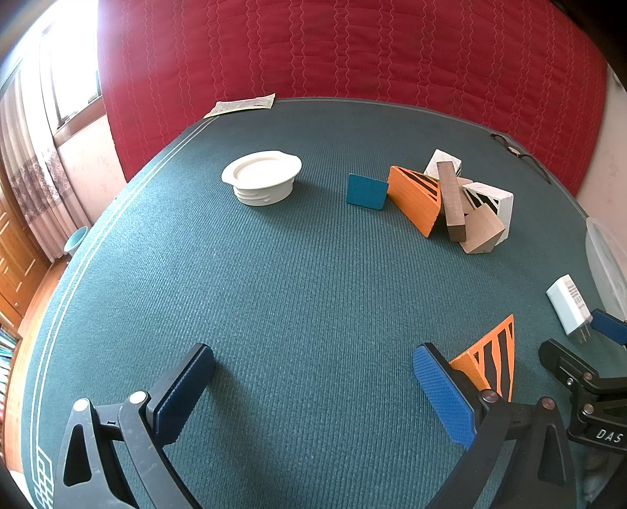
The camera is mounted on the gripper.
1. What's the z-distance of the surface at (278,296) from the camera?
Approx. 13.1 cm.
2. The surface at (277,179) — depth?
Approx. 16.6 cm.
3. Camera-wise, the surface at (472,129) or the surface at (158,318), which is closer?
The surface at (158,318).
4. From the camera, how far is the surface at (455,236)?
Approx. 14.9 cm.
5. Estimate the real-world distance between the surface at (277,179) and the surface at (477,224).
Approx. 15.3 cm.
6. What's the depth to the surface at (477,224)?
Approx. 14.9 cm.
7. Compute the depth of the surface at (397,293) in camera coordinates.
Approx. 13.2 cm.
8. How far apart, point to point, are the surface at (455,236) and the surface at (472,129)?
Approx. 43.4 cm.
